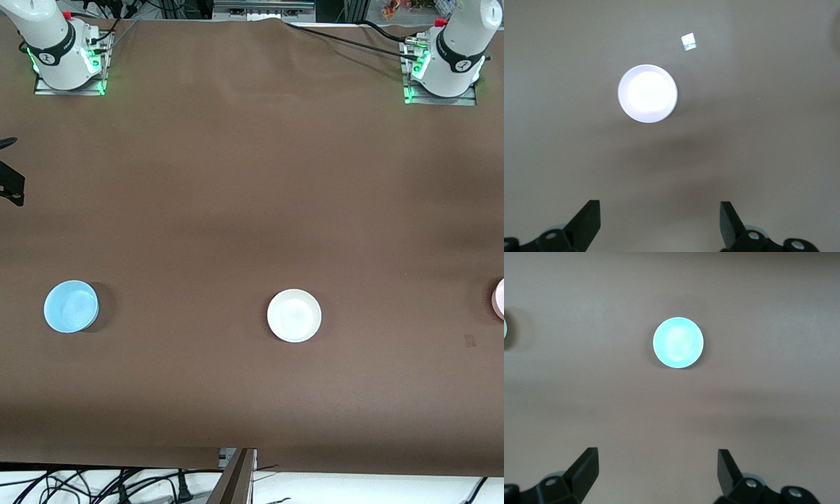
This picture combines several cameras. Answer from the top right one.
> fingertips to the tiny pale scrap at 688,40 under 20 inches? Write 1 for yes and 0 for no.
1
